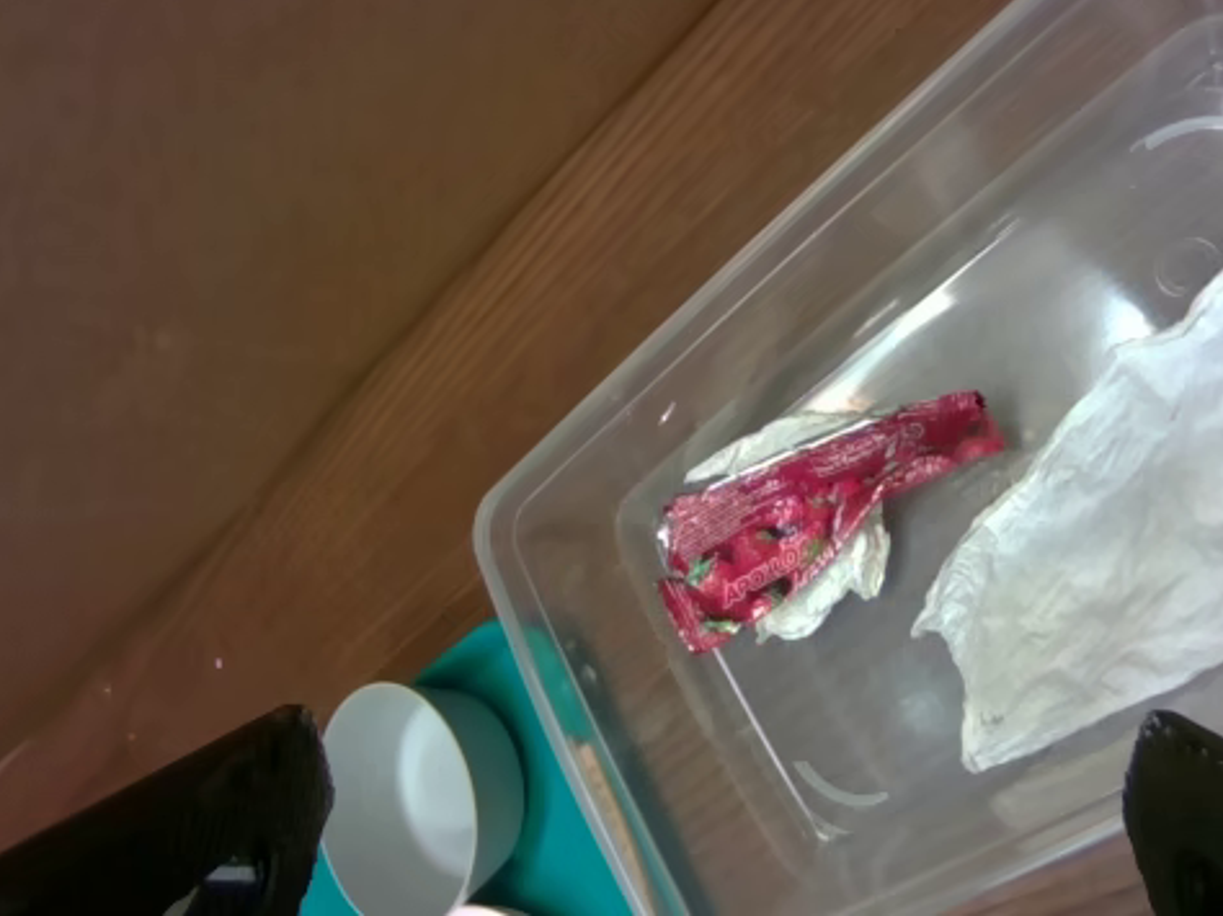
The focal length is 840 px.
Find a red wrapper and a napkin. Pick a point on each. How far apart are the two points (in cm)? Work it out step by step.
Red wrapper: pixel (811, 501), depth ≈ 31.0 cm
Napkin: pixel (1198, 501), depth ≈ 26.7 cm
Gap in the image plane ≈ 12.0 cm
Depth gap = 31.0 − 26.7 = 4.3 cm
Straight-line distance = √(gap in the image plane² + depth gap²) = √(12.0² + 4.3²) = 12.7 cm
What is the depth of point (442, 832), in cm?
45.3
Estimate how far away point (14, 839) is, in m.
0.739
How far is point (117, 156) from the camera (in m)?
0.326
